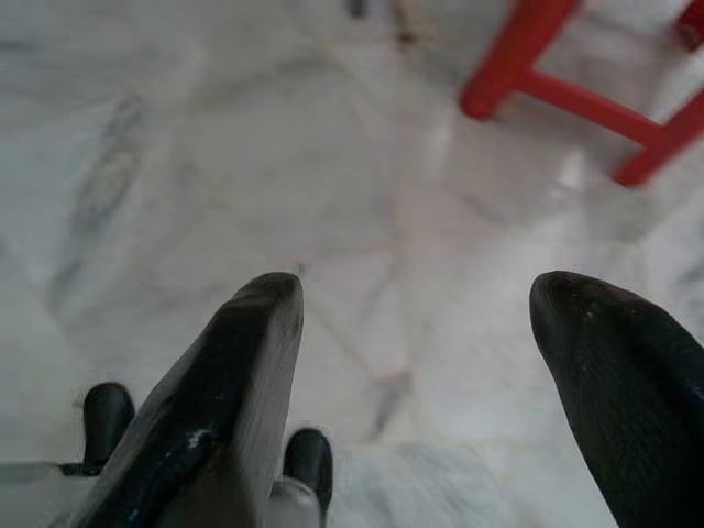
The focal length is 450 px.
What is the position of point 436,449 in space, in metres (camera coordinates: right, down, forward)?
(0.126, 0.272, 0.631)

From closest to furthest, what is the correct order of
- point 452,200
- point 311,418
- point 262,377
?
point 262,377, point 311,418, point 452,200

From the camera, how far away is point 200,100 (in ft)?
2.738

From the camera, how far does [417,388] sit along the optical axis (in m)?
0.655

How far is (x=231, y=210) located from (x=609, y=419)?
2.487 feet

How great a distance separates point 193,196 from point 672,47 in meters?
0.937

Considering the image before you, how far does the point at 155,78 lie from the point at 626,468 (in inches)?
37.29

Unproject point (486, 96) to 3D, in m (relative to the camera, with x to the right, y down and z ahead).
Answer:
(0.249, -0.286, 0.796)

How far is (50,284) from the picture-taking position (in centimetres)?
72.8

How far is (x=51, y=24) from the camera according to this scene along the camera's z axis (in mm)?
878

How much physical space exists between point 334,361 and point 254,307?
0.610 metres

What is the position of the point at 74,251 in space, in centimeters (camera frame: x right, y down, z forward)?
(-45.2, -0.9, 74.8)

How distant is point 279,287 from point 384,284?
2.066 ft

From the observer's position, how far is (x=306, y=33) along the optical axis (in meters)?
0.865

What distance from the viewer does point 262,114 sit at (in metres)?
0.830

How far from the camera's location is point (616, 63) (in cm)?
85.4

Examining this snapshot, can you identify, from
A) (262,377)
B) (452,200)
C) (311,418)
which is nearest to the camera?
(262,377)

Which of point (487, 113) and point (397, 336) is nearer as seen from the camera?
point (397, 336)

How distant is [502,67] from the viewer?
2.462 feet

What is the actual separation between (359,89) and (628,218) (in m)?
0.551

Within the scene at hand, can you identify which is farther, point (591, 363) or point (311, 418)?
point (311, 418)

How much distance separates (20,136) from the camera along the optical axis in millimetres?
833

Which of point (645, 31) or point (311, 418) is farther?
point (645, 31)
